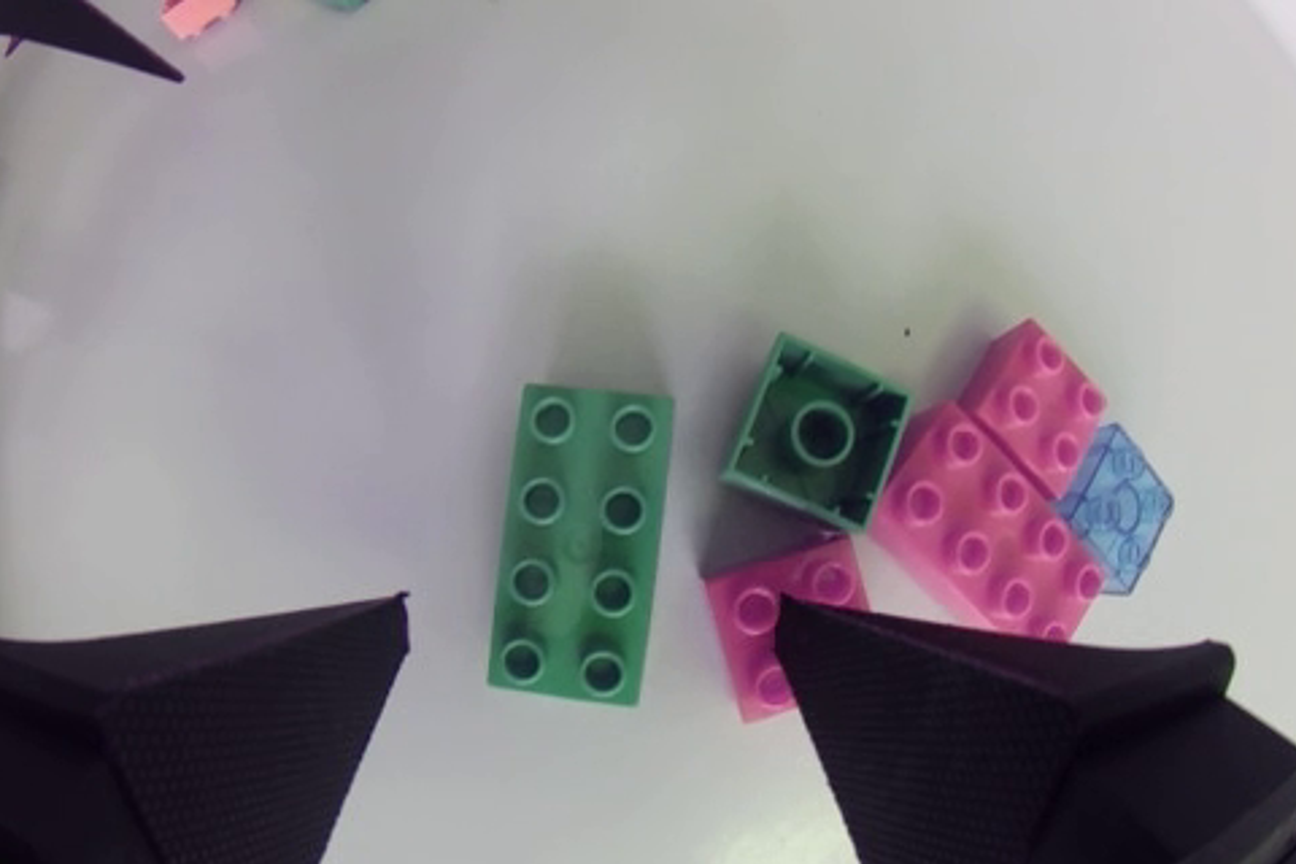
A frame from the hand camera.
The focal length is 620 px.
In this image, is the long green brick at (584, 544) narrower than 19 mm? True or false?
False.
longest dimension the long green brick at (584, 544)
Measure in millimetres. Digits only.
63
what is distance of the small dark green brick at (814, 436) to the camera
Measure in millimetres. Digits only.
123
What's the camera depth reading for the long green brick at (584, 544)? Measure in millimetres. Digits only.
120
